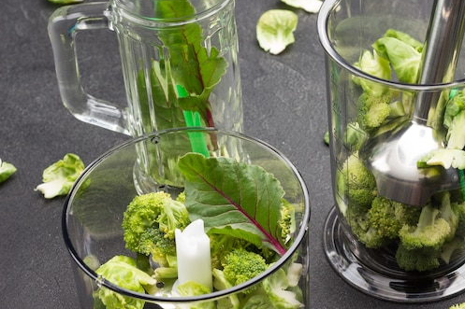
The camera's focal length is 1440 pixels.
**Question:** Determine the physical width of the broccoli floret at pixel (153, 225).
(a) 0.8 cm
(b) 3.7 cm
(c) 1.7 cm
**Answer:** b

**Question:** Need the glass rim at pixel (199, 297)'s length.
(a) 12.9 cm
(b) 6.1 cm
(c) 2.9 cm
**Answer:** a

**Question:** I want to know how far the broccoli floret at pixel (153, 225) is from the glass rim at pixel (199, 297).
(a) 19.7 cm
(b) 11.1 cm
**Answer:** b

